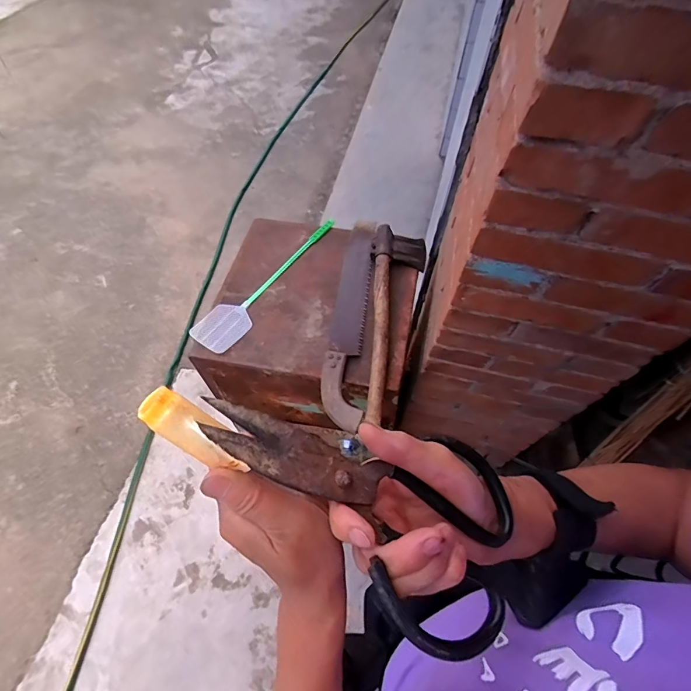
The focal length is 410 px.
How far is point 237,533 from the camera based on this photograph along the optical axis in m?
0.22

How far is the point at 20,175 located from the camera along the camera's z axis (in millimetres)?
2150

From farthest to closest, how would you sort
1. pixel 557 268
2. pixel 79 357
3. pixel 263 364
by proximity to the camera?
pixel 79 357 → pixel 263 364 → pixel 557 268

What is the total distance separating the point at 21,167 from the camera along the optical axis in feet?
7.16

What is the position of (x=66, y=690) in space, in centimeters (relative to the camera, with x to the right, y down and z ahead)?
(-76.6, 94.7, 111.4)

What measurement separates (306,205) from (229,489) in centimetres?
206.6

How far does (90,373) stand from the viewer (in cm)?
161.3

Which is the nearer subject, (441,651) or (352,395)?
(441,651)

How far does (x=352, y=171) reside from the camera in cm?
197.0

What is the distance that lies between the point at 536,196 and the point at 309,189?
6.055 feet

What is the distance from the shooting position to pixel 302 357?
2.735 feet

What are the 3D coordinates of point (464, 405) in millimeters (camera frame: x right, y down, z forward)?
(297, 151, 1015)

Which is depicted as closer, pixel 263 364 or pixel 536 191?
pixel 536 191

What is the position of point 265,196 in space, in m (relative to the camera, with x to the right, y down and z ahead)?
(-0.421, -0.788, 2.145)

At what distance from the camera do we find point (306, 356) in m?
0.83

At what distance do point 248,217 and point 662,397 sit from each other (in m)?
1.84

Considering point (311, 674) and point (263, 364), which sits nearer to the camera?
point (311, 674)

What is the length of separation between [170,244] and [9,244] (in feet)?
2.45

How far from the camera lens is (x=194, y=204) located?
2.07 m

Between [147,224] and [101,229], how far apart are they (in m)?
0.23

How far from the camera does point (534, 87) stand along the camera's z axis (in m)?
0.39

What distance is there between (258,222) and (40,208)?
1705mm

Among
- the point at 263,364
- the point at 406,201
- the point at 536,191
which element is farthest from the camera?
the point at 406,201
